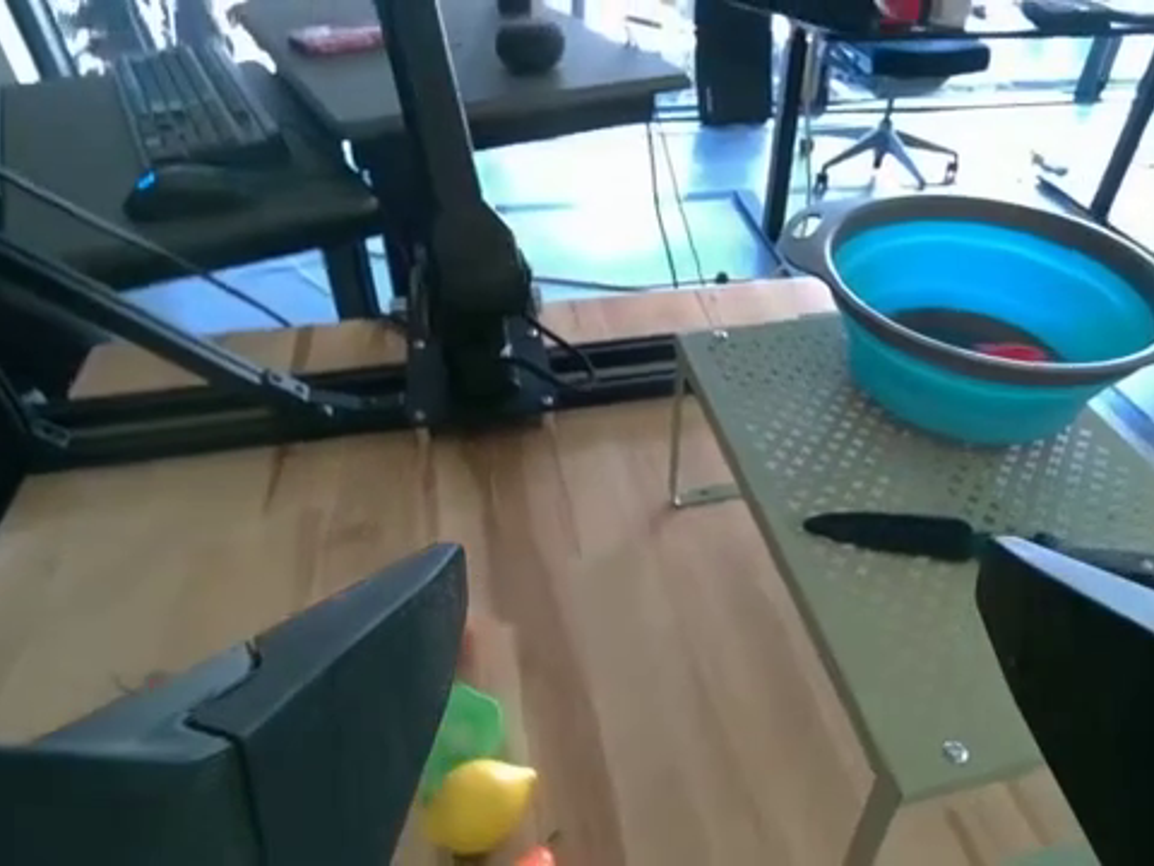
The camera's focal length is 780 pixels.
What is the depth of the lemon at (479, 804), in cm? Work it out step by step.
Physical span: about 4.4 cm
Endpoints: (440, 788), (518, 821)
Span in pixels = sqrt((518 - 440)^2 + (821 - 788)^2) = 85 px
Distance = focal length * physical span / span in pixels = 780 * 4.4 / 85 = 40.4 cm
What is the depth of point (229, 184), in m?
0.837
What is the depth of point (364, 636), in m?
0.074
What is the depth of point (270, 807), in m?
0.061
